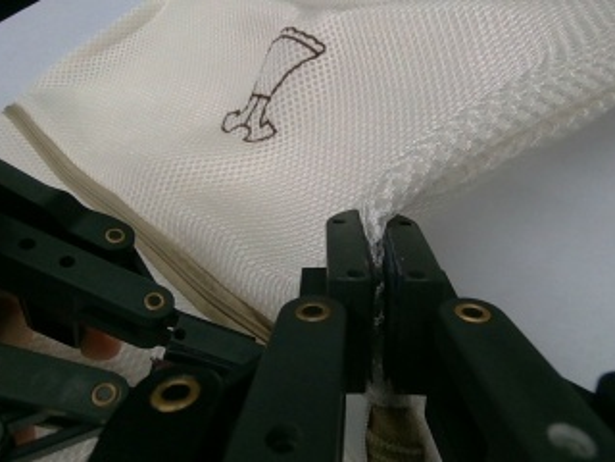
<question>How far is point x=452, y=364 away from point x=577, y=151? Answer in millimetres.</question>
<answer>172 millimetres</answer>
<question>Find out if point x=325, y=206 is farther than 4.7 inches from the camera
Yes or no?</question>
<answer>yes</answer>
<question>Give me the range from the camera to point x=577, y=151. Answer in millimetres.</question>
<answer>187 millimetres</answer>
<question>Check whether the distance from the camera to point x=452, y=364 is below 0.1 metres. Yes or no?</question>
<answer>yes</answer>
